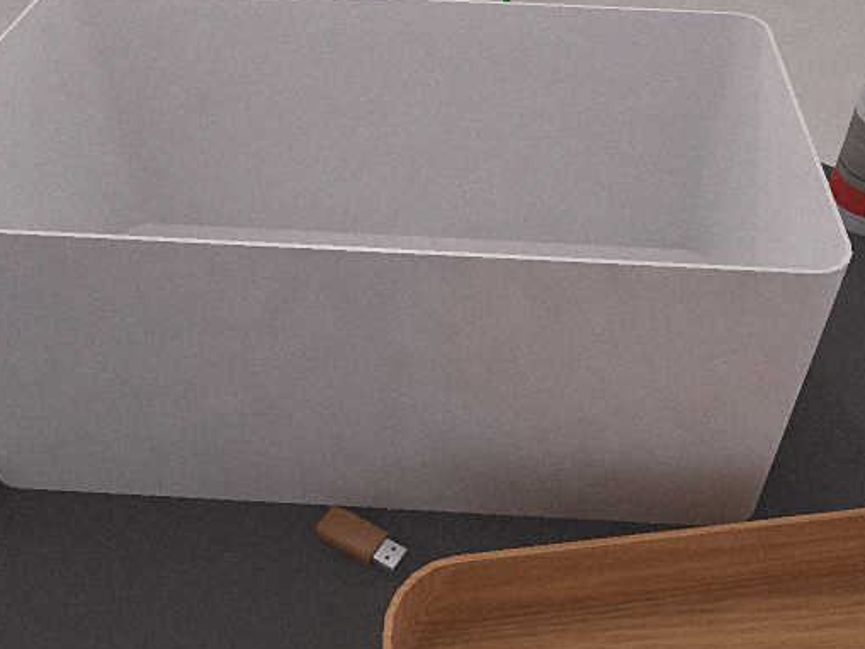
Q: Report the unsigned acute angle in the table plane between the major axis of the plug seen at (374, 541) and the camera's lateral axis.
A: 32°
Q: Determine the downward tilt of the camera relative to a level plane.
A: 46°
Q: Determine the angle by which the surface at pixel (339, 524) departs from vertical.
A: 89°
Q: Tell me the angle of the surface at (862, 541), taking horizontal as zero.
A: 90°
